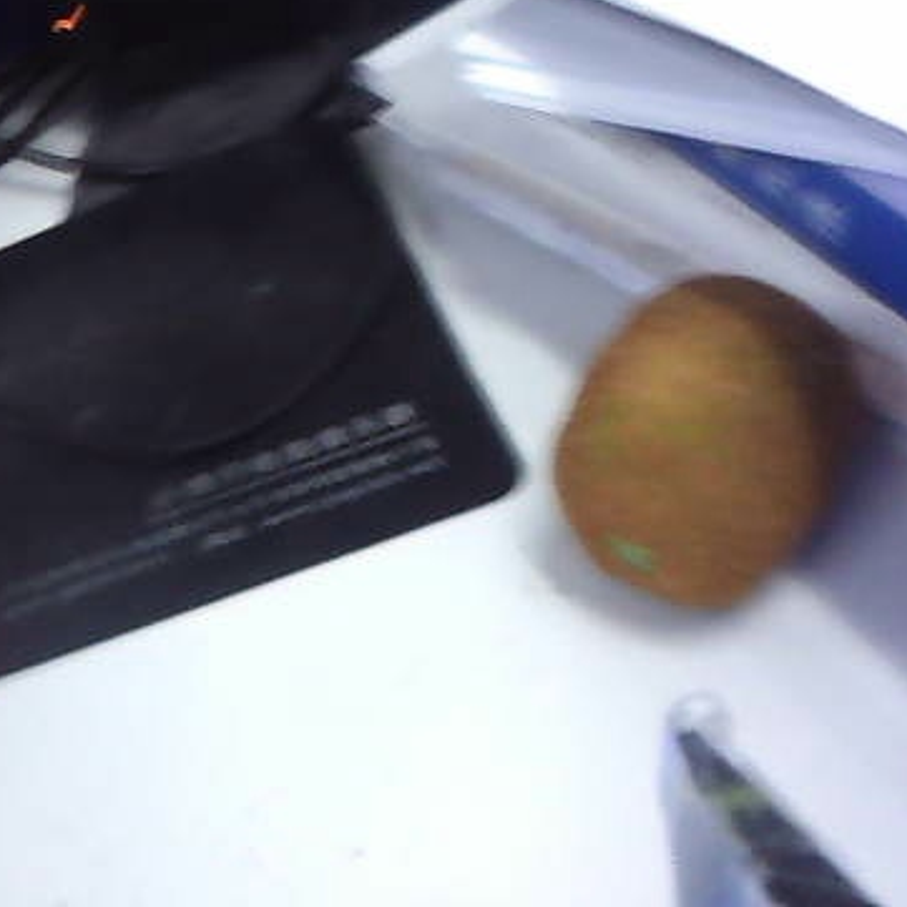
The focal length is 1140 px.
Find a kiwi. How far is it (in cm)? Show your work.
Location: (704, 443)
Endpoints: (635, 583), (780, 293)
Span in pixels = sqrt((780 - 635)^2 + (583 - 293)^2) = 324 px
Actual span ≈ 6.8 cm
Depth = focal length * actual span / span in pixels = 1140 * 6.8 / 324 = 23.9 cm
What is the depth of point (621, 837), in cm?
21.4
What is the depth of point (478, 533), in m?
0.280
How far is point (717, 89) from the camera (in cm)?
25.3
